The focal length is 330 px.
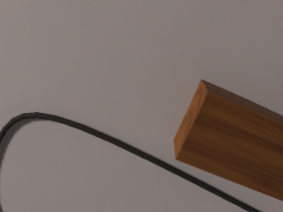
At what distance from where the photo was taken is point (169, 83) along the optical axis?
0.716 feet

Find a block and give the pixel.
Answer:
[249,144]

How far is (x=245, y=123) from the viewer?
0.630ft

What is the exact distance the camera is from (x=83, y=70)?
218 millimetres

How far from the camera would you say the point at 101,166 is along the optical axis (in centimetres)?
23.9

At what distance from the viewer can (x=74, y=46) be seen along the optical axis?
0.700 feet

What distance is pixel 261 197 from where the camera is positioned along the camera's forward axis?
242 mm

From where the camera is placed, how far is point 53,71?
0.718 feet
